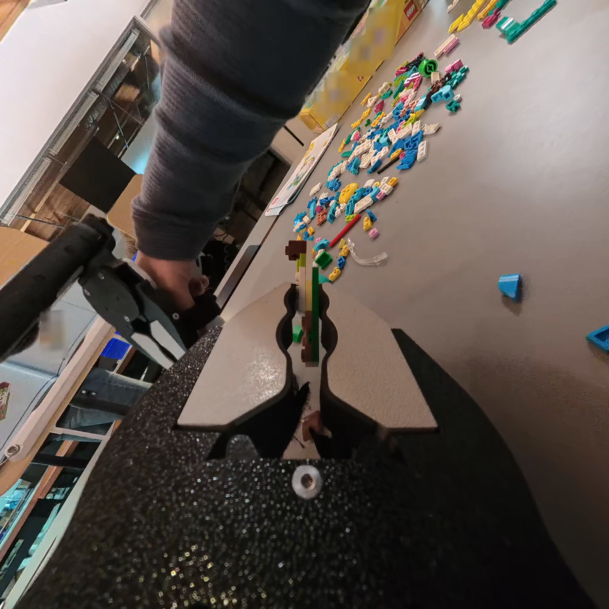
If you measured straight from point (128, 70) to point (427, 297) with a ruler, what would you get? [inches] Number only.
183.5
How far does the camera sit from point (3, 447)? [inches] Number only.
12.2
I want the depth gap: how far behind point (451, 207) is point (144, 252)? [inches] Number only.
1.8
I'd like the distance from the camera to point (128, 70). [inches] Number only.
122.5
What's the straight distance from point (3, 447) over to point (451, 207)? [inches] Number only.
21.5
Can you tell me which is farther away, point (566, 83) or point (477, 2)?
point (477, 2)
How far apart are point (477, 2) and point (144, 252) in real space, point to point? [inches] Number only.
18.9
